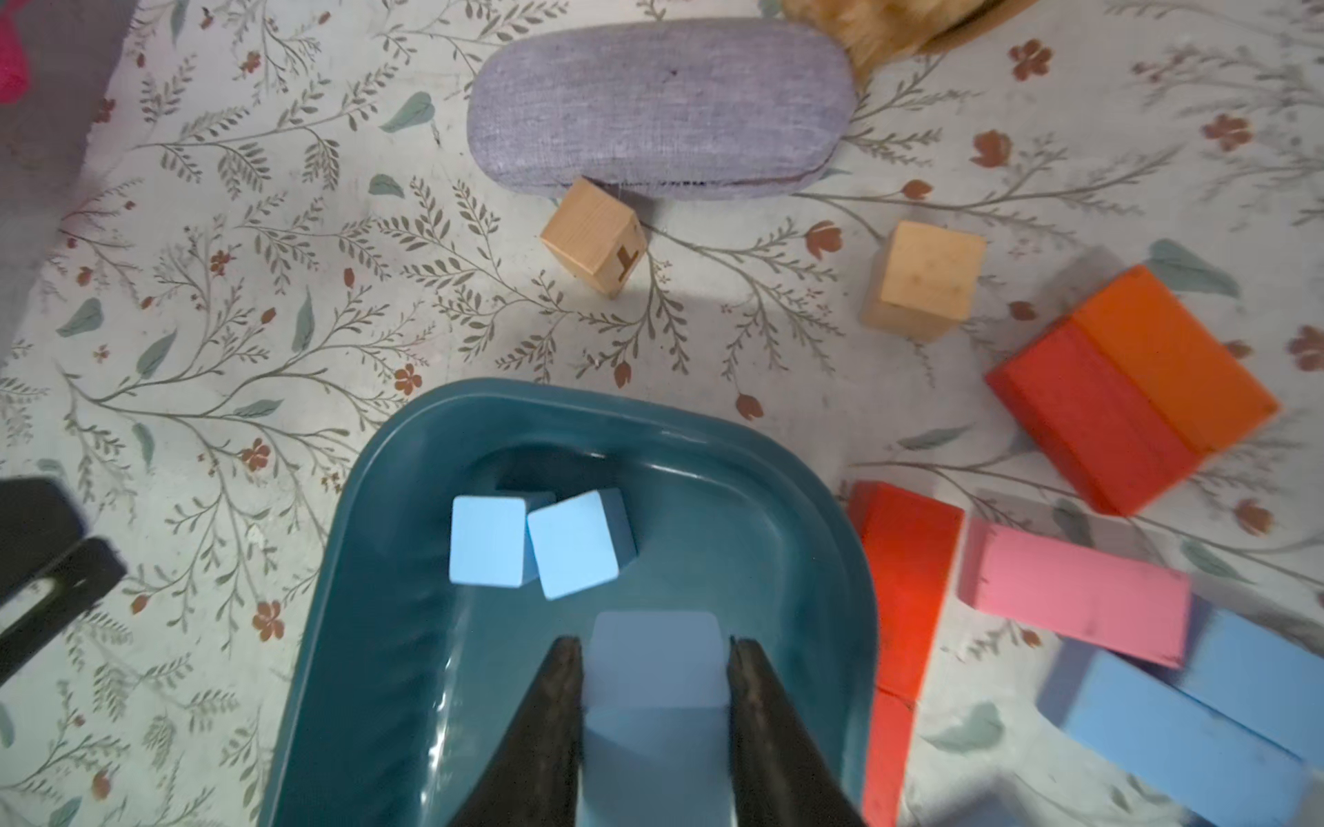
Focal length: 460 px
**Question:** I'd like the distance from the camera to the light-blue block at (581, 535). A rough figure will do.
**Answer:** around 17 centimetres

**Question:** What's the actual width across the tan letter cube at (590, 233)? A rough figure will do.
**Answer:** around 4 centimetres

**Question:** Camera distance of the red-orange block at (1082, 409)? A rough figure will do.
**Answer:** around 16 centimetres

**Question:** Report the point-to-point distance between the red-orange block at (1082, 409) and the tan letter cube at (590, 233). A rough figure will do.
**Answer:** around 19 centimetres

